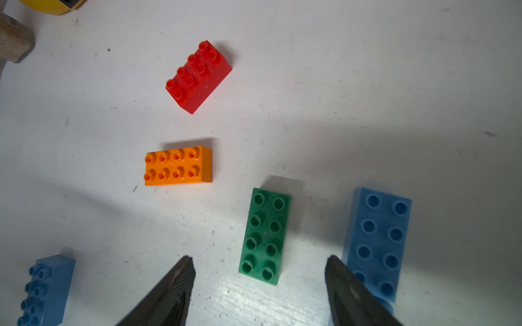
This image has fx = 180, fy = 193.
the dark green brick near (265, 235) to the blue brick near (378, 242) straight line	79 mm
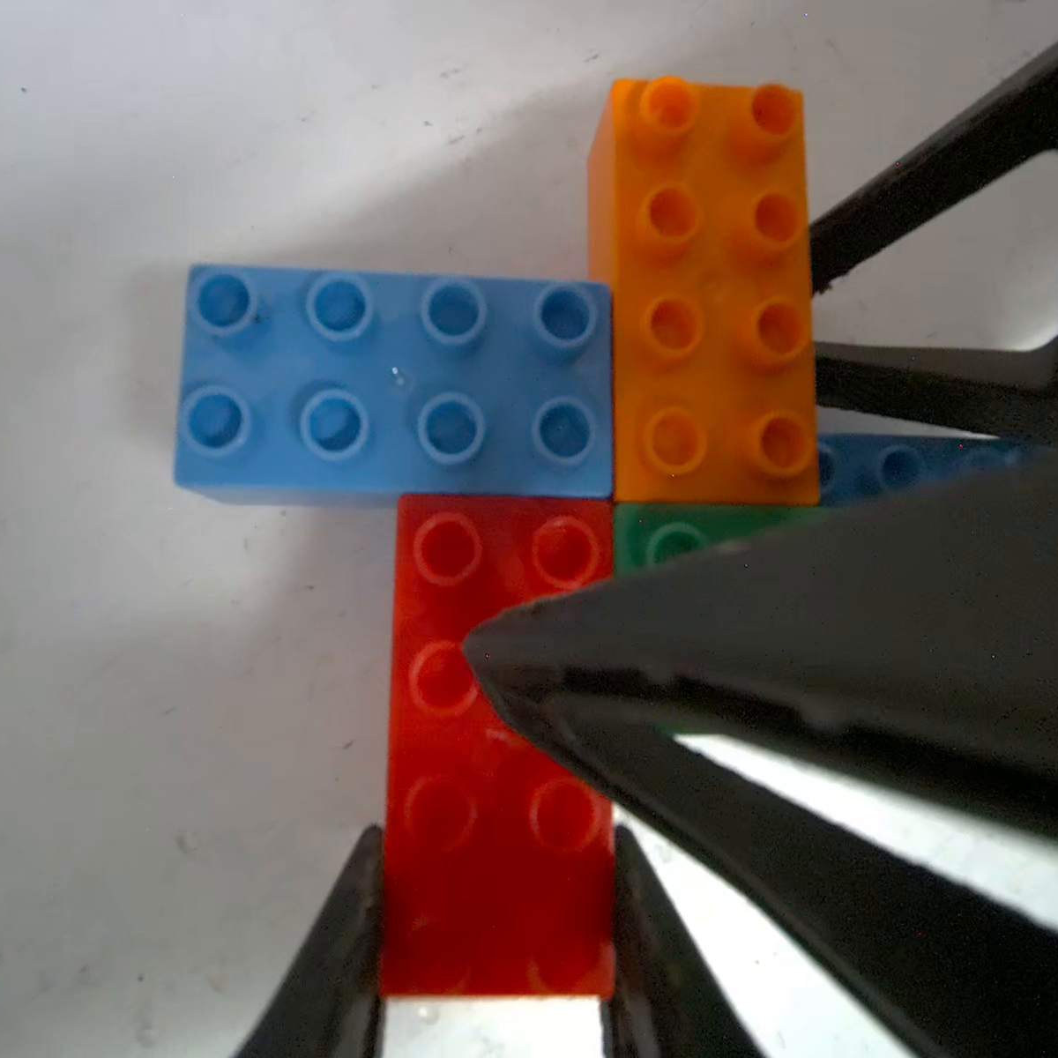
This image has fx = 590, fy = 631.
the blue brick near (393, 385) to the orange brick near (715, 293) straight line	50 mm
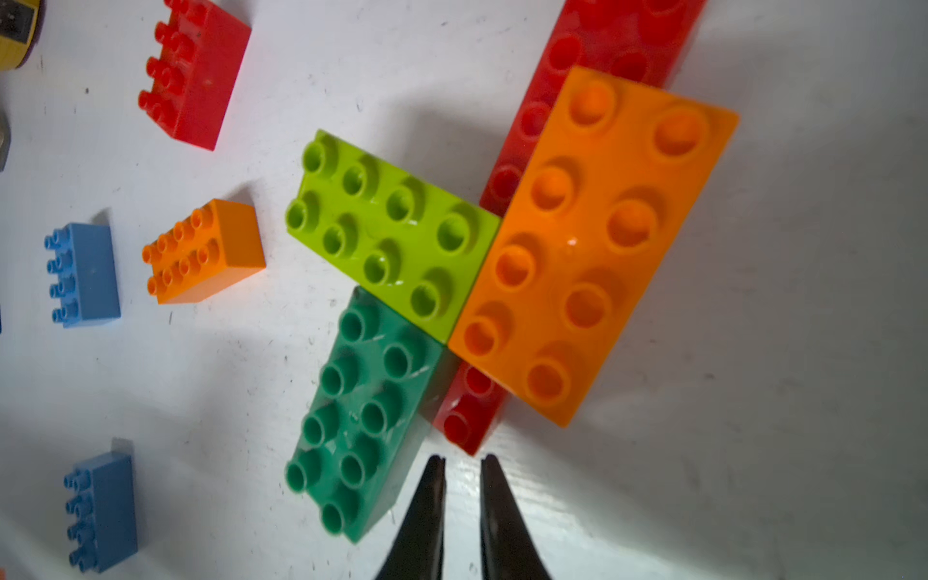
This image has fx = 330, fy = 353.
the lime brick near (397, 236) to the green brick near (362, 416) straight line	45 mm
